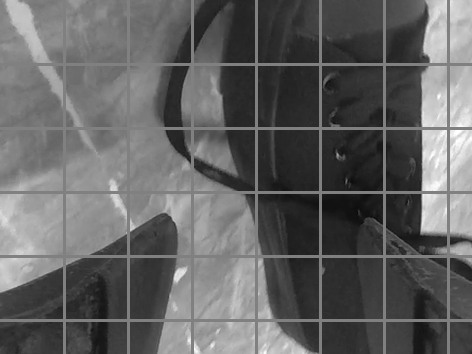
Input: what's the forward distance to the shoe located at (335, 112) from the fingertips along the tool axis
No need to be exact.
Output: That'd be 47 mm.
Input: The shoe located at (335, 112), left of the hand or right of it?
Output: Right, as far as I can tell.
